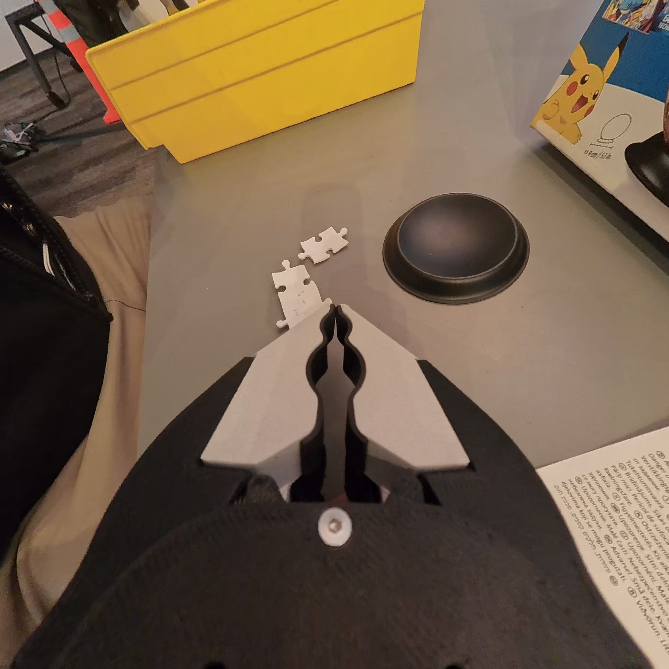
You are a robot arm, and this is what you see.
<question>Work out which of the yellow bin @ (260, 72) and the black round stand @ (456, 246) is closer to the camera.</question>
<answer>black round stand</answer>
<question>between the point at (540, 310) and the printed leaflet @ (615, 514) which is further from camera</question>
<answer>point at (540, 310)</answer>
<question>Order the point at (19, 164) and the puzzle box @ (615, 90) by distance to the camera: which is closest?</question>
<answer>puzzle box @ (615, 90)</answer>
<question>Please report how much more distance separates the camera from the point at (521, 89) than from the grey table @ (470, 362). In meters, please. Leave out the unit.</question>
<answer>0.089</answer>
